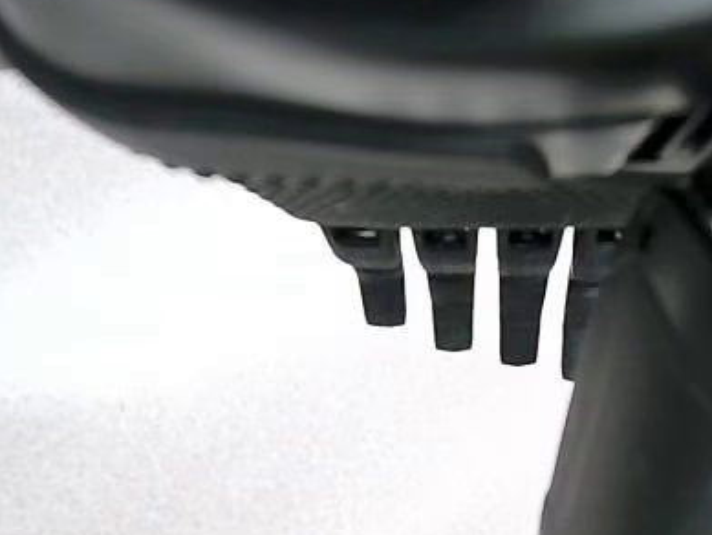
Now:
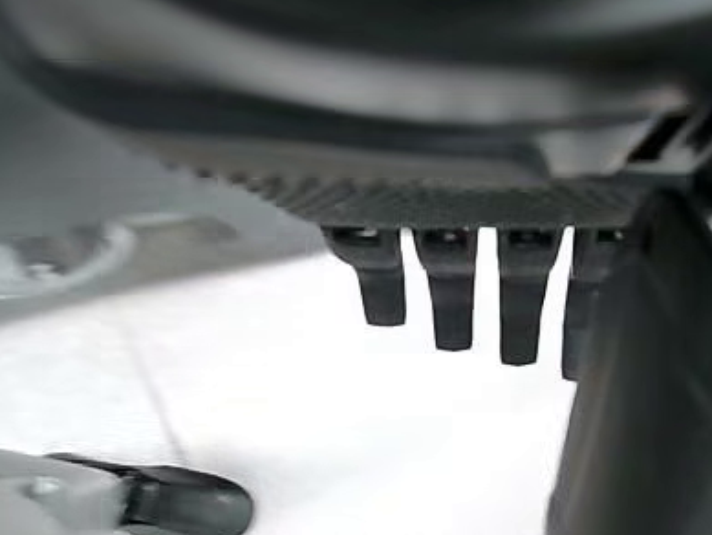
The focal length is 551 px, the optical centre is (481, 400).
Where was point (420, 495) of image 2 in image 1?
[138, 369]
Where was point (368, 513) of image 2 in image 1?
[67, 391]
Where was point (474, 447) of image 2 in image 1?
[208, 316]
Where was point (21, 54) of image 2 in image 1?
on the gripper
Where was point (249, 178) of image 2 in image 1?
on the gripper
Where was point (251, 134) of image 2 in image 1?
on the gripper
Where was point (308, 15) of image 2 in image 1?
on the gripper
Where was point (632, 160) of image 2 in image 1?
on the gripper
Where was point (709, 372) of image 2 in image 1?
on the gripper
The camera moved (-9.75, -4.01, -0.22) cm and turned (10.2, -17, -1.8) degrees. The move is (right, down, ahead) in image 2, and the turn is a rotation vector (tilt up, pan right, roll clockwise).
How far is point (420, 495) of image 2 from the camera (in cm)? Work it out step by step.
Same point in image 1: (138, 369)
Lens distortion: small
With the camera's turn undone = (138, 369) rotated by (-10.2, 17, 1.8) degrees = (333, 459)
Disparity in x = 333 − 420 = -87 px
Pixels from centre = 333 − 481 = -148 px
Depth = (focal length × move right − pixels from centre × move ahead) / disparity = (551 × (-9.75) − (-148) × (-0.22)) / (-87) = (-5372.25 − 32.56) / (-87) = -5404.81 / (-87) = 62.1 cm
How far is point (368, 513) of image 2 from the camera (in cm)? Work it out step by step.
Same point in image 1: (67, 391)
Lens distortion: small
With the camera's turn undone = (67, 391) rotated by (-10.2, 17, 1.8) degrees = (278, 476)
Disparity in x = 278 − 368 = -90 px
Pixels from centre = 278 − 481 = -203 px
Depth = (focal length × move right − pixels from centre × move ahead) / disparity = (551 × (-9.75) − (-203) × (-0.22)) / (-90) = (-5372.25 − 44.66) / (-90) = -5416.91 / (-90) = 60.2 cm
